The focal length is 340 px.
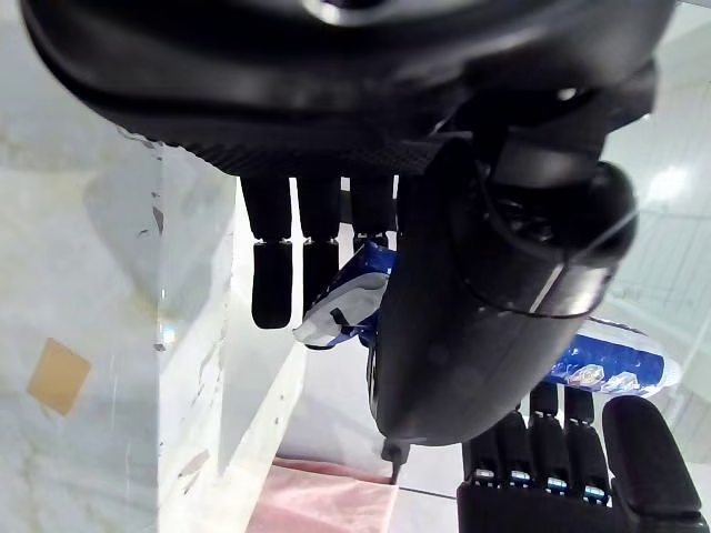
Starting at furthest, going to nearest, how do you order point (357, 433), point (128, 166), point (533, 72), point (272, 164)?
point (357, 433) → point (128, 166) → point (272, 164) → point (533, 72)

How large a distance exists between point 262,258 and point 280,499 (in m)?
0.75

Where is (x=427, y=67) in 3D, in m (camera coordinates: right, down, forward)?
(0.007, -0.026, 0.042)

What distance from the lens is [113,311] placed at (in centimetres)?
15.3

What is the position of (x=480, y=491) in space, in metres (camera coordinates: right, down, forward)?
(0.058, 0.111, 0.177)

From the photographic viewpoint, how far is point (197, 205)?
16.7 cm

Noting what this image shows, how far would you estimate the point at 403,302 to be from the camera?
0.07 m

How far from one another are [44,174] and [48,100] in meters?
0.03

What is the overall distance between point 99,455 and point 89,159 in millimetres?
146

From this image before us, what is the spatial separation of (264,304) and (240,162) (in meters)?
0.07

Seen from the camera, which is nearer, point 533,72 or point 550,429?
point 533,72

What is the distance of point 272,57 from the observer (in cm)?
4.1

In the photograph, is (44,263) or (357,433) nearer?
(44,263)

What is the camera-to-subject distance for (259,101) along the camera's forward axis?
46 millimetres

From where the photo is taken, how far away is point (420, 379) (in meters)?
0.07

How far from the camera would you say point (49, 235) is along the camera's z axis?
143mm

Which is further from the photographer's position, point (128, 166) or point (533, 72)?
point (128, 166)

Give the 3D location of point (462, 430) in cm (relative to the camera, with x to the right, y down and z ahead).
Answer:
(2.2, 3.6, 8.0)

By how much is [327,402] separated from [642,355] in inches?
26.43

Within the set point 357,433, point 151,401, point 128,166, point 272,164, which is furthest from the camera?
point 357,433

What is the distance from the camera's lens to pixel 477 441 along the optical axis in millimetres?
187

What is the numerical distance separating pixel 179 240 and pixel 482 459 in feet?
0.63

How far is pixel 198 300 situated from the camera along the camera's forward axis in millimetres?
189
